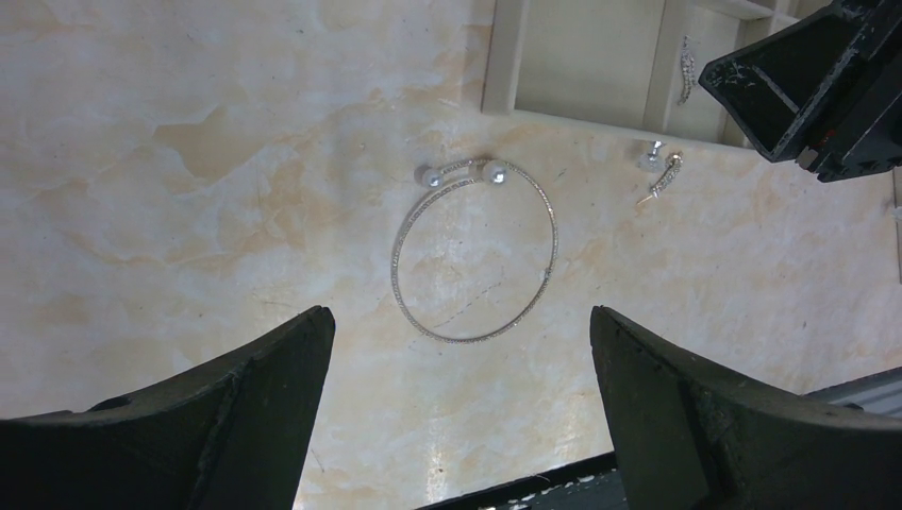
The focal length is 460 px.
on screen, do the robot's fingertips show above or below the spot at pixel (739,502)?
above
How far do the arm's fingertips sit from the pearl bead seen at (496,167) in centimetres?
12.4 cm
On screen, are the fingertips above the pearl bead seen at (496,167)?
no
